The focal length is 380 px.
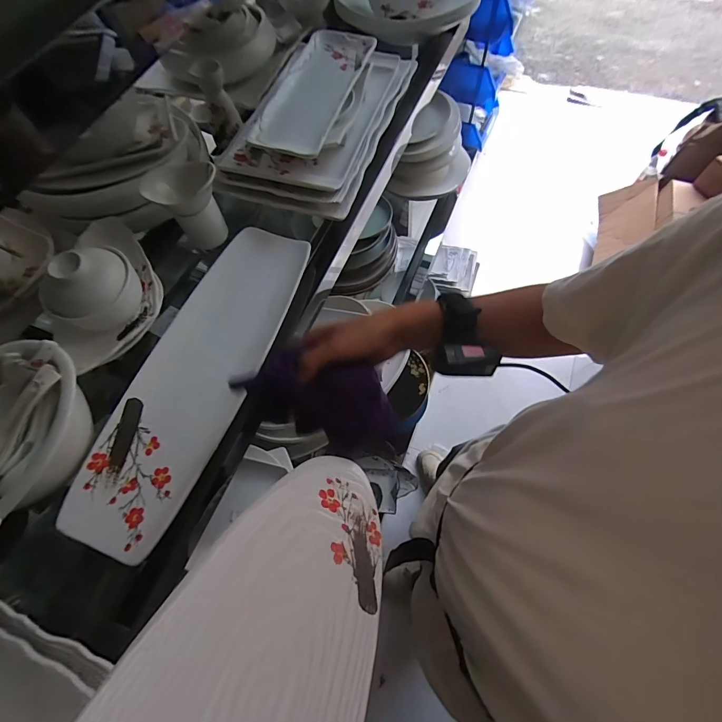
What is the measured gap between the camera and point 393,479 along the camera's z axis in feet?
3.946

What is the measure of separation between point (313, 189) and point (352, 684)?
58.2 cm

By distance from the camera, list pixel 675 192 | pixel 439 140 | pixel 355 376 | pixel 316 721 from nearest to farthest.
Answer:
pixel 316 721 < pixel 355 376 < pixel 439 140 < pixel 675 192

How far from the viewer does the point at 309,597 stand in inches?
9.57

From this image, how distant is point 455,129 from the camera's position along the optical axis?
1022mm

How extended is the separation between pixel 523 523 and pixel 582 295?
0.191 metres

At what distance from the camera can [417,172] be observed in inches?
40.28

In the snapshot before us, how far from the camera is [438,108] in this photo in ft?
3.359

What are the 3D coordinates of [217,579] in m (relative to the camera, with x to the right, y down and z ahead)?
(-0.080, 0.121, 0.210)

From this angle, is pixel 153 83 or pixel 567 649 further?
pixel 153 83

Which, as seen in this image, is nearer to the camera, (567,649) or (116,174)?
(567,649)

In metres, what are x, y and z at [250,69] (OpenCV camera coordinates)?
(-0.248, -0.651, 0.846)

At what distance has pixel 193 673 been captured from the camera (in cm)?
17.3

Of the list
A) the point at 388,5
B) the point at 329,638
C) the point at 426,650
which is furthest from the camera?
the point at 388,5

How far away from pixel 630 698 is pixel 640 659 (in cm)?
1.8

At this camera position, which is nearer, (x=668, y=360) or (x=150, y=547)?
(x=668, y=360)

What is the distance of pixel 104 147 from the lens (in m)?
0.611

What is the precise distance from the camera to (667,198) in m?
1.531

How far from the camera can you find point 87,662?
0.363 meters

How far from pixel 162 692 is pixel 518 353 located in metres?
0.409

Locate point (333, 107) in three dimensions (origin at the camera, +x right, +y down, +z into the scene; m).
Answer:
(-0.044, -0.406, 0.607)

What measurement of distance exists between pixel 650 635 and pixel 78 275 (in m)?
0.579

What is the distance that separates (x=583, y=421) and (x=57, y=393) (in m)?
0.529
